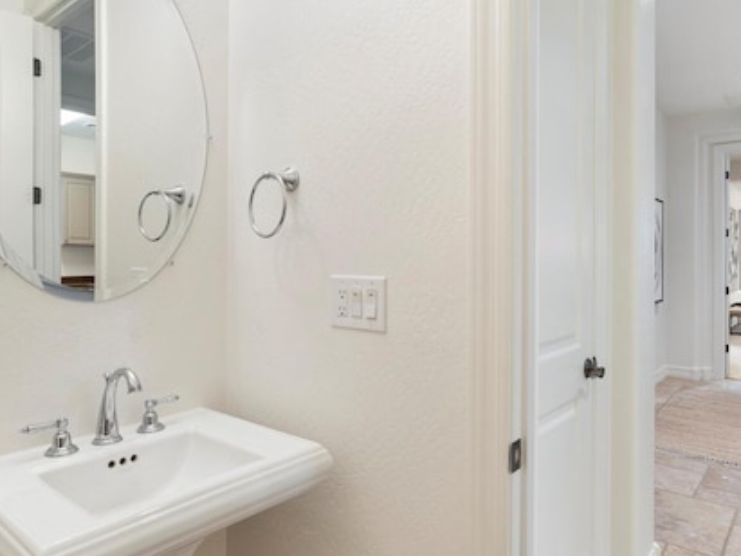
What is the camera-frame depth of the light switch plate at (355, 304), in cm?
124.2
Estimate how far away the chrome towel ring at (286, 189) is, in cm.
138.8
